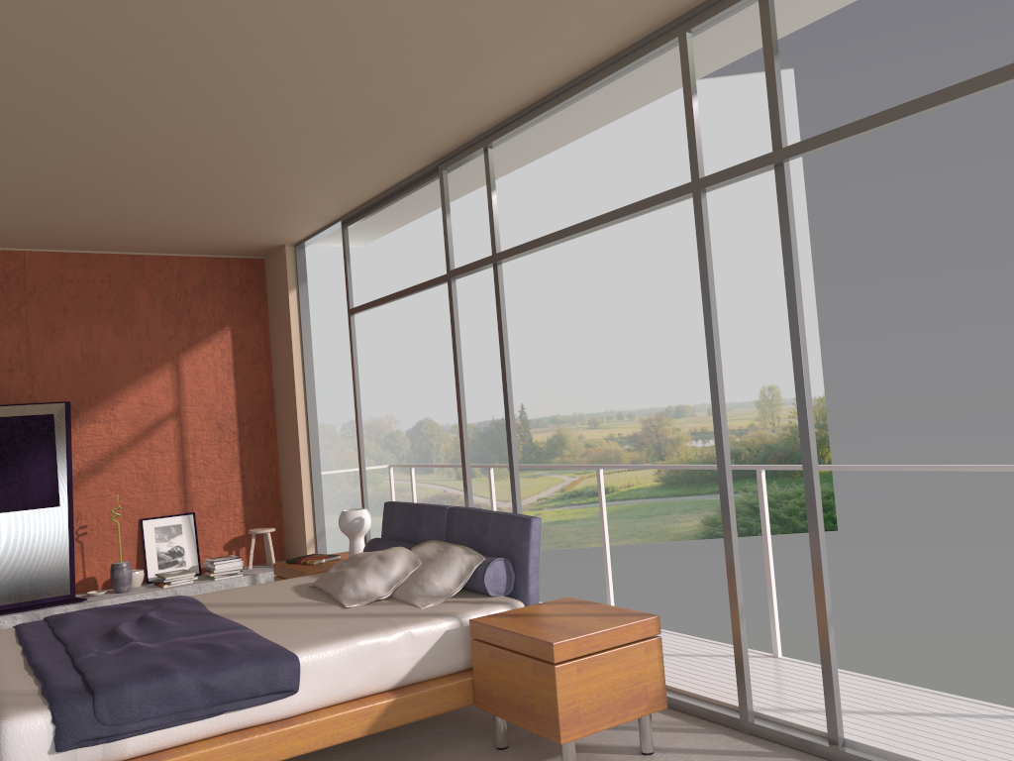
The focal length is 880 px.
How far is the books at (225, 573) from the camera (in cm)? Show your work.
Edge pixels: (207, 575), (242, 571)
Actual size: about 30.0 cm
Apparent size = sqrt((242 - 207)^2 + (575 - 571)^2) = 35 px
Distance = focal length * actual size / apparent size = 880 * 30.0 / 35 = 754.3 cm
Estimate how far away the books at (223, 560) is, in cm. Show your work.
Edge pixels: (203, 561), (242, 560)
Actual size: about 33.9 cm
Apparent size = sqrt((242 - 203)^2 + (561 - 560)^2) = 39 px
Distance = focal length * actual size / apparent size = 880 * 33.9 / 39 = 764.9 cm
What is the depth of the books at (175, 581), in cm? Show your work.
Edge pixels: (155, 584), (196, 578)
Actual size: about 34.7 cm
Apparent size = sqrt((196 - 155)^2 + (584 - 578)^2) = 41 px
Distance = focal length * actual size / apparent size = 880 * 34.7 / 41 = 744.8 cm
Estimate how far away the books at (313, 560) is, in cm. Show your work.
Edge pixels: (286, 563), (340, 555)
Actual size: about 37.6 cm
Apparent size = sqrt((340 - 286)^2 + (563 - 555)^2) = 55 px
Distance = focal length * actual size / apparent size = 880 * 37.6 / 55 = 601.6 cm
